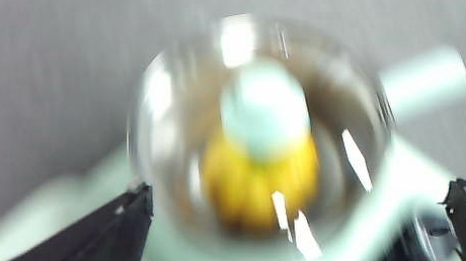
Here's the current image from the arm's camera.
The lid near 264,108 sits 12 centimetres from the gripper's fingertips.
